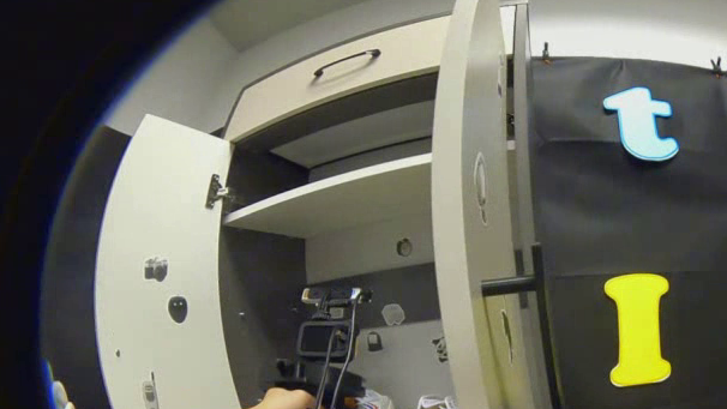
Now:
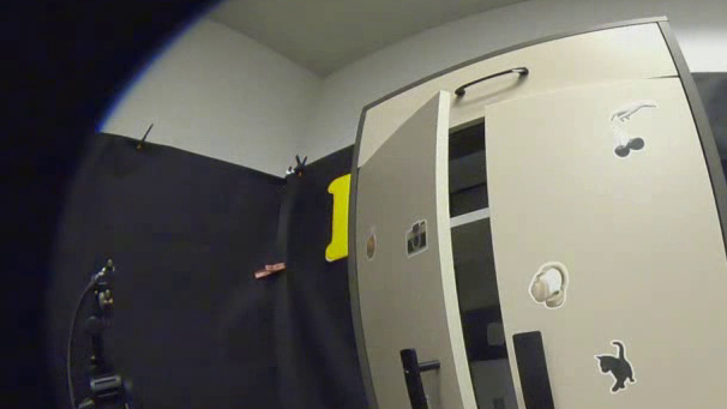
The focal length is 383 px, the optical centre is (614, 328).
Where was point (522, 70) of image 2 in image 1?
[375, 52]
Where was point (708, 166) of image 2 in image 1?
[511, 139]
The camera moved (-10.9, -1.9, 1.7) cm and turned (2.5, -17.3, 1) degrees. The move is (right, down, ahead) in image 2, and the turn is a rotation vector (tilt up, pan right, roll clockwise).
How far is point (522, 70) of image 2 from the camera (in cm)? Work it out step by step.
Same point in image 1: (375, 52)
Lens distortion: too large to triangulate
Depth: about 41.4 cm
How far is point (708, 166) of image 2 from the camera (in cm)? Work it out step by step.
Same point in image 1: (511, 139)
Lens distortion: too large to triangulate
Depth: about 39.2 cm
